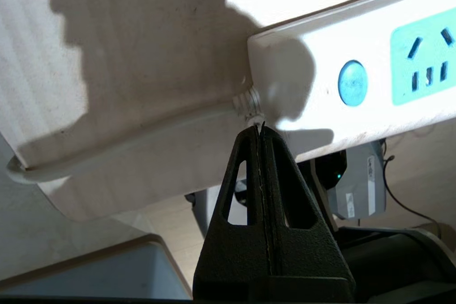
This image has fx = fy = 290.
With the camera at the origin and axes x right, y down, z forward, what are the coordinates of the power strip in centimetres? [4.7, -4.2, 12.2]
Report the vector from the camera to the blue oval button as three numbers in centimetres, with axes x right, y down, z forward. [5.3, -3.0, 12.6]
